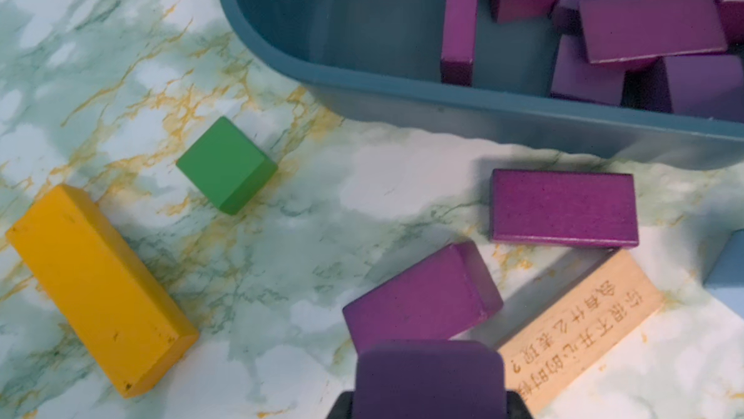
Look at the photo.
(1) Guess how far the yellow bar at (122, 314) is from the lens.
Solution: approx. 171 mm
